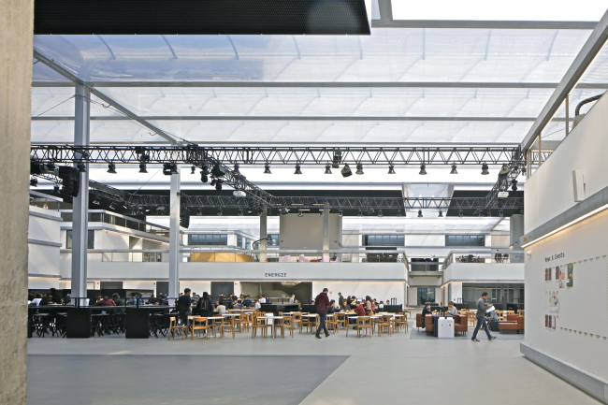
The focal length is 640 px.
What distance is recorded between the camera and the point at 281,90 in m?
18.3

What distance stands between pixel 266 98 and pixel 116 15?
10.5 meters

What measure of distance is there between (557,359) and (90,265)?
30.3 m

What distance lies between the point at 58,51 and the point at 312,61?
6.38 meters

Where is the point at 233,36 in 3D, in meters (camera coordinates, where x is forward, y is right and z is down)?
(14.47, -1.60, -3.78)

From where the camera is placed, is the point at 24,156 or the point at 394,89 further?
the point at 394,89

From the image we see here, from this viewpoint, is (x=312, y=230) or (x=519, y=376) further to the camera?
(x=312, y=230)

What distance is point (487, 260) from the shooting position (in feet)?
120

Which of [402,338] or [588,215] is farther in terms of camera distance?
[402,338]

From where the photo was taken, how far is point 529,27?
1360 cm

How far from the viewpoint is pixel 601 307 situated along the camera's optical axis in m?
7.98

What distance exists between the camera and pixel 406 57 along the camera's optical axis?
1568cm

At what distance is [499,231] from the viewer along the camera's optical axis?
5481cm

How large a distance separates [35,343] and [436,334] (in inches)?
441

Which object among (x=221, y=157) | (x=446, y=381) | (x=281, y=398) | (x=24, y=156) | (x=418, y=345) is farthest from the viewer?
(x=221, y=157)

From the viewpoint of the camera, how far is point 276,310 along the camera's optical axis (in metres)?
27.6

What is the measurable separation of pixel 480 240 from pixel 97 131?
141ft

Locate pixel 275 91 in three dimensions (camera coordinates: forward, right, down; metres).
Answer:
(18.39, -0.82, -3.21)

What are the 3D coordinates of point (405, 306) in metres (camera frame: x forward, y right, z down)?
(37.59, 5.99, 6.13)

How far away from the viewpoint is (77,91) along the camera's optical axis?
18.9m

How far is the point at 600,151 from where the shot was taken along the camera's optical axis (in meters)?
7.90

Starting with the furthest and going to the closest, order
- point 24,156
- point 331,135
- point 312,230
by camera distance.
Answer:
point 312,230 → point 331,135 → point 24,156

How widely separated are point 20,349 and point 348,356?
33.5ft
